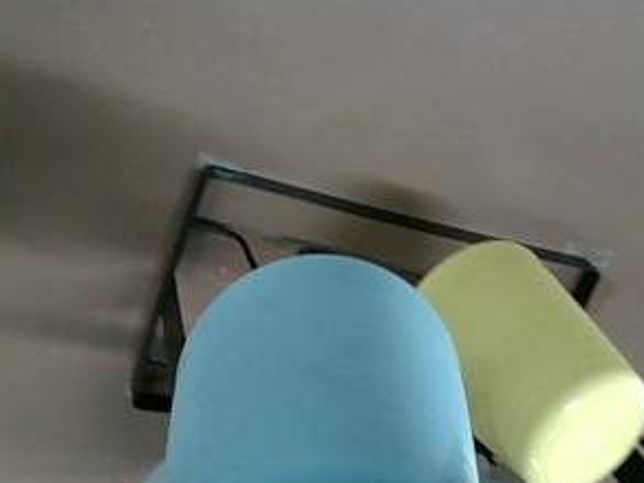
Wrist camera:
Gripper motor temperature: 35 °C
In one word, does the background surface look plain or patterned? Plain
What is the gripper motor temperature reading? The gripper motor temperature is 35 °C.
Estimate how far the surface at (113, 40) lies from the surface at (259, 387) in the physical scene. About 24.6 centimetres
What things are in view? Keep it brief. Blue rounded object, yellow cup, black frame, clear tape
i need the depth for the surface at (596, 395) About 31.5 centimetres
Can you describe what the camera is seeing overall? A rounded light blue object fills the lower middle of the view, with a pale yellow cup-like object tilted beside it on the right. Behind them is a black frame that seems to be held down with clear tape. The background is a plain, dull grey-brown surface with soft shadows.
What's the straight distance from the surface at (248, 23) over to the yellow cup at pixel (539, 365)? About 19.1 centimetres
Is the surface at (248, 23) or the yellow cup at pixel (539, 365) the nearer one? The yellow cup at pixel (539, 365)
